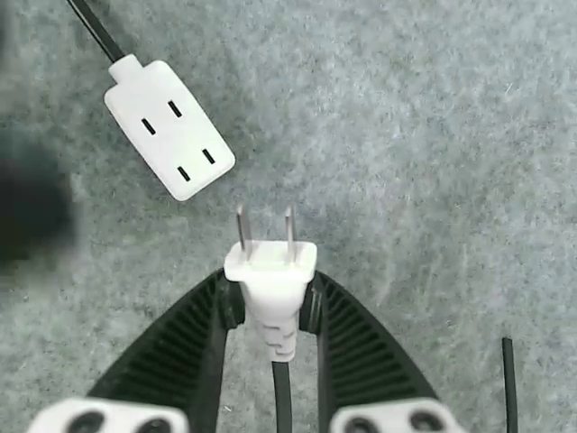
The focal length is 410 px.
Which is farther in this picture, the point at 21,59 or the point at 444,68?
the point at 444,68

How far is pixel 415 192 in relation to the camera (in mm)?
208

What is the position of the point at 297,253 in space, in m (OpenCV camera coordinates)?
(0.000, 0.011, 0.117)

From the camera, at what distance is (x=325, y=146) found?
0.637 ft

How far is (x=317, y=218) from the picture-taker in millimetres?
197

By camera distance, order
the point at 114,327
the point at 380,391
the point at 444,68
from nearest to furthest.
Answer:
the point at 380,391 < the point at 114,327 < the point at 444,68

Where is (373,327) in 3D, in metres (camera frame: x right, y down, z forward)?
(0.019, 0.028, 0.102)

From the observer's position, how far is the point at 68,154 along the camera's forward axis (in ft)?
0.559

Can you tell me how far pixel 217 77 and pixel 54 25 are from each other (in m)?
0.067

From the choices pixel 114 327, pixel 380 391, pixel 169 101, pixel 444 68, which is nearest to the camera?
pixel 380 391

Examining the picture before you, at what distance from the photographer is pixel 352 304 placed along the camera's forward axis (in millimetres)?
111

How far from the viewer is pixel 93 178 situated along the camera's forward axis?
17.4 cm

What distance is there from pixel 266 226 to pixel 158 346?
105mm

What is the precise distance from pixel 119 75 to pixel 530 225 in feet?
0.714

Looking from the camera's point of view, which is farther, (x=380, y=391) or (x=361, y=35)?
(x=361, y=35)

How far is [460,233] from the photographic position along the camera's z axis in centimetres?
21.7

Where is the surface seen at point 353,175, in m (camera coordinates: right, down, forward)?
(0.028, -0.020, 0.199)

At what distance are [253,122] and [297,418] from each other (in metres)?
0.148

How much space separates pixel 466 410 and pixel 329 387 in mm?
186

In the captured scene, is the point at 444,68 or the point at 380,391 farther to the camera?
the point at 444,68

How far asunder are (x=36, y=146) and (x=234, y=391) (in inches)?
5.51

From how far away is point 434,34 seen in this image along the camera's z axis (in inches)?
7.94

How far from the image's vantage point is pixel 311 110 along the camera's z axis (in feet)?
0.627
